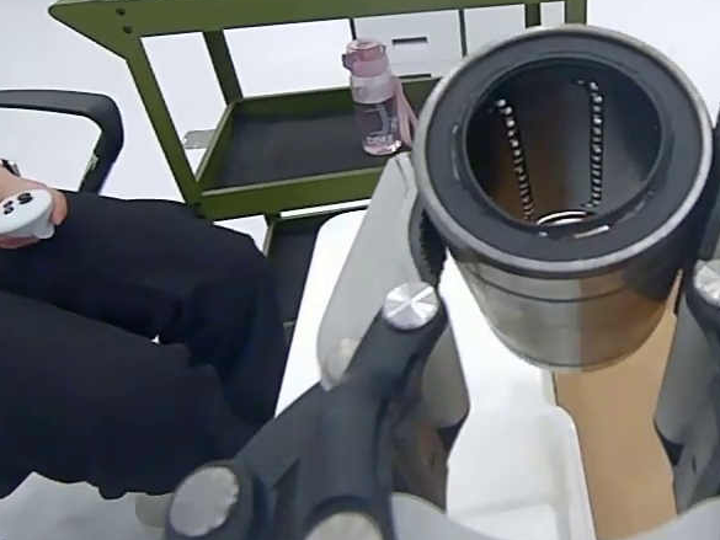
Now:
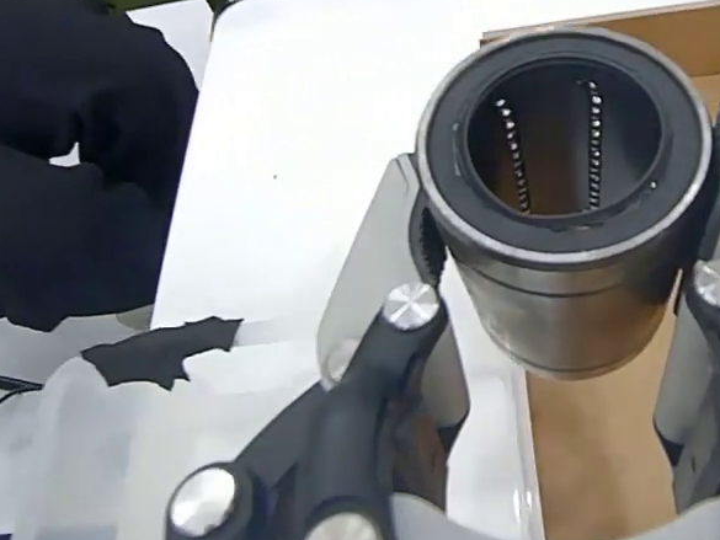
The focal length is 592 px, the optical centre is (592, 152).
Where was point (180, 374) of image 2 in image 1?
hidden
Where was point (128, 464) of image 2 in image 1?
out of view
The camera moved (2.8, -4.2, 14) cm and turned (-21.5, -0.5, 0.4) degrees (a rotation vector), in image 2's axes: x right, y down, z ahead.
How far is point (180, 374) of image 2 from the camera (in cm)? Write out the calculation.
Same point in image 1: hidden, so can't triangulate
Depth ≈ 25.1 cm
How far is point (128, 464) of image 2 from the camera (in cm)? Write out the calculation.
Same point in image 1: out of view, so can't triangulate
Depth ≈ 29.7 cm
